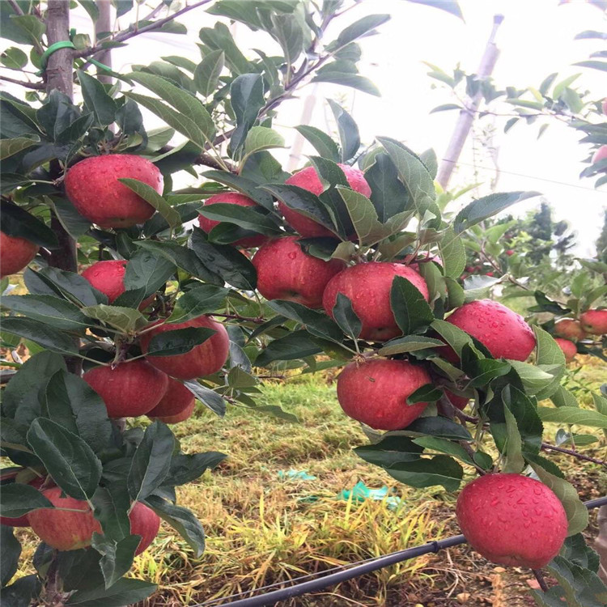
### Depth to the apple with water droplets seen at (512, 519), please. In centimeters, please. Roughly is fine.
62 cm.

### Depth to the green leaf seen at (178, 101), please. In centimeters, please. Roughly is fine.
69 cm.

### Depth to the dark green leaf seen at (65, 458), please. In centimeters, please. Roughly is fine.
64 cm.

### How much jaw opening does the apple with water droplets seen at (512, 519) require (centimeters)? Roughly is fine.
8 cm.

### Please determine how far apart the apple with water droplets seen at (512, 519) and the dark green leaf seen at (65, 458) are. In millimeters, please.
327 mm.

